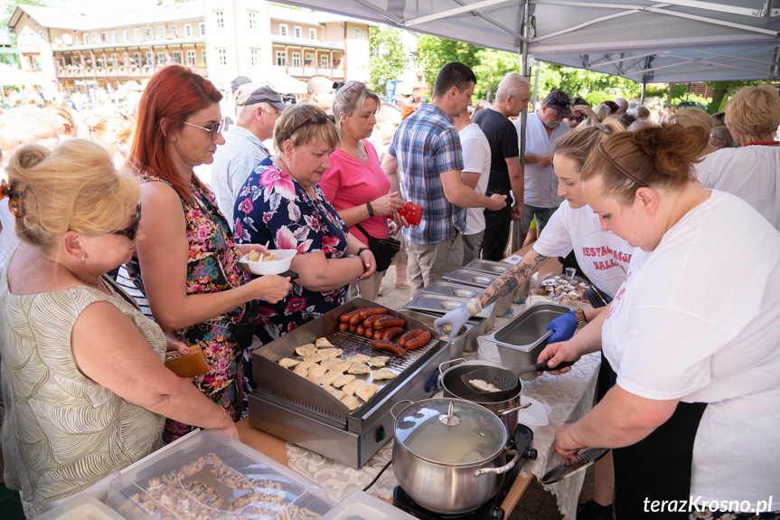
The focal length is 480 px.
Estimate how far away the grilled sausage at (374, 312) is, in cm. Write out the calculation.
Endpoints: (358, 315), (387, 308)
Physical size ~ 13.3 cm
Apparent size = sqrt((387 - 358)**2 + (315 - 308)**2) = 30 px
Distance from the camera = focal length * physical size / apparent size = 480 * 13.3 / 30 = 212.8 cm
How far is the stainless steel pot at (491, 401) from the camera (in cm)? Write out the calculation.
Endpoints: (440, 364), (518, 415)
Physical size ~ 32.3 cm
Apparent size = sqrt((518 - 440)**2 + (415 - 364)**2) = 93 px
Distance from the camera = focal length * physical size / apparent size = 480 * 32.3 / 93 = 166.7 cm
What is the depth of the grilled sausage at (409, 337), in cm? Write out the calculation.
Endpoints: (398, 344), (421, 329)
Physical size ~ 11.2 cm
Apparent size = sqrt((421 - 398)**2 + (344 - 329)**2) = 27 px
Distance from the camera = focal length * physical size / apparent size = 480 * 11.2 / 27 = 199.1 cm
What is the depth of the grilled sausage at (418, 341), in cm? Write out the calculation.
Endpoints: (405, 349), (431, 333)
Physical size ~ 12.2 cm
Apparent size = sqrt((431 - 405)**2 + (349 - 333)**2) = 31 px
Distance from the camera = focal length * physical size / apparent size = 480 * 12.2 / 31 = 188.9 cm
